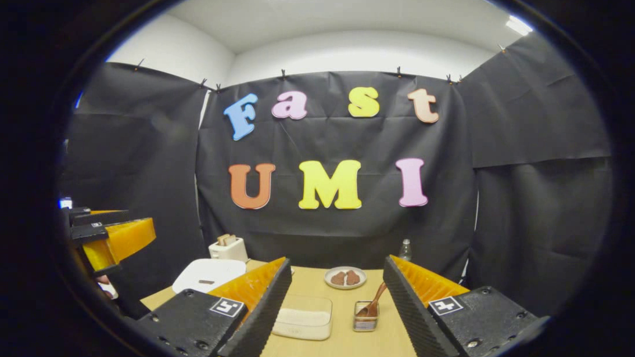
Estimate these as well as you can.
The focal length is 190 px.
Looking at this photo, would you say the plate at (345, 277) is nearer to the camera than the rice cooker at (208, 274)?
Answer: No.
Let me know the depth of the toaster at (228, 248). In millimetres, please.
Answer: 796 mm or so.
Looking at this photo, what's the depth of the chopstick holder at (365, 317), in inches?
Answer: Close to 15.6 in.
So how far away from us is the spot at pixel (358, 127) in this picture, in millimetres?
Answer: Maybe 1100 mm.
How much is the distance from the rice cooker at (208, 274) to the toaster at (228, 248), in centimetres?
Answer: I'd say 32.1 cm.
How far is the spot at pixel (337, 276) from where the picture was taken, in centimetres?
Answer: 77.5 cm.
